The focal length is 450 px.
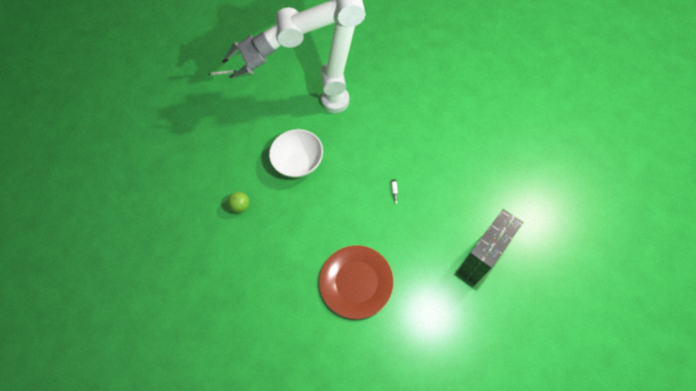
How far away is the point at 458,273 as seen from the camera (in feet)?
4.520

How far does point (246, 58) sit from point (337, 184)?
1.624ft

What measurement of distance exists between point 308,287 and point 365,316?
0.195m

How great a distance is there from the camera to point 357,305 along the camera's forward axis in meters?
1.344

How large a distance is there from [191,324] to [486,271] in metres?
0.879

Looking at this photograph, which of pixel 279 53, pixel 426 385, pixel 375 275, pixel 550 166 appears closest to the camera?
pixel 426 385

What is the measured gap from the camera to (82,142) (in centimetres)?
163.7

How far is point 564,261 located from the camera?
4.521 ft

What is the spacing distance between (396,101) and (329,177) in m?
0.392

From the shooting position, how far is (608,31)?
1736mm

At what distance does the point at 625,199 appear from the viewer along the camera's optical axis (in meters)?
1.451

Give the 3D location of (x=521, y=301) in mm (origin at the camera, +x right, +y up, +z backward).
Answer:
(516, -317, -1334)

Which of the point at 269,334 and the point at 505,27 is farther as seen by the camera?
the point at 505,27

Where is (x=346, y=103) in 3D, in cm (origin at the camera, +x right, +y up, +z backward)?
(-0.5, 33.5, -161.8)

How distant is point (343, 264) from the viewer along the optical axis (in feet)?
4.594

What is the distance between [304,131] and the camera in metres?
1.540

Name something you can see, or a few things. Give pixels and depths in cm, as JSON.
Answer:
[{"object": "box", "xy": [490, 247], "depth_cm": 119.5}, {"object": "plate", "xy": [356, 282], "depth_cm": 137.7}, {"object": "bowl", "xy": [296, 153], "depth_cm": 157.3}]

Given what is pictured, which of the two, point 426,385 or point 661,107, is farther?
point 661,107
